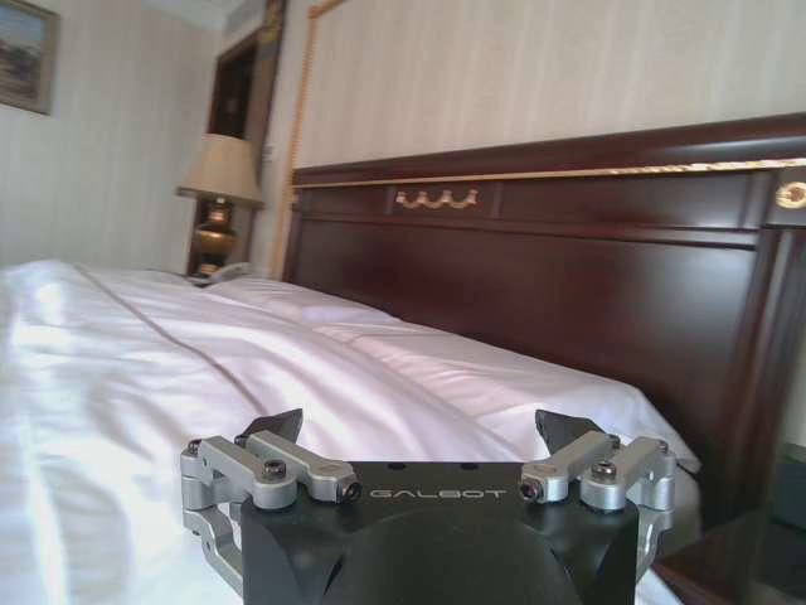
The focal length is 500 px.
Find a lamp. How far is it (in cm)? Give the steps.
Location: (219, 179)
Endpoints: (205, 135), (233, 245)
Size in pixels = √((233 − 205)² + (245 − 135)²) = 114 px
True size ≈ 55.4 cm
Depth = focal length × true size ÷ size in pixels = 500 × 55.4 ÷ 114 = 243.0 cm
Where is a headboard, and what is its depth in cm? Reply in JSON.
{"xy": [636, 259], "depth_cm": 99.7}
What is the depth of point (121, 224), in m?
3.32
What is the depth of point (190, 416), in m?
0.43
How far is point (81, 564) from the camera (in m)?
0.29
